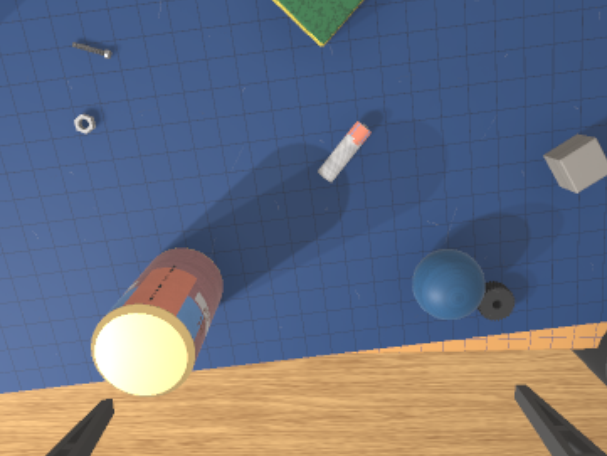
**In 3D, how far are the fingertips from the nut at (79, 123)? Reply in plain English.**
Distance from the claw tips to the nut at (79, 123) is estimated at 0.35 metres.

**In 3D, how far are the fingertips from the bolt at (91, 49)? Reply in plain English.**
Distance from the claw tips to the bolt at (91, 49) is estimated at 0.35 metres.

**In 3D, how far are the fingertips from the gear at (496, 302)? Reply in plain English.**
Distance from the claw tips to the gear at (496, 302) is estimated at 0.35 metres.

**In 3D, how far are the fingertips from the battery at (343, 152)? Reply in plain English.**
Distance from the claw tips to the battery at (343, 152) is estimated at 0.28 metres.

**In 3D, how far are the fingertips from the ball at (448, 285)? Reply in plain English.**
Distance from the claw tips to the ball at (448, 285) is estimated at 0.27 metres.

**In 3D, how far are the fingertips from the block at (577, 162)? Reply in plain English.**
Distance from the claw tips to the block at (577, 162) is estimated at 0.33 metres.

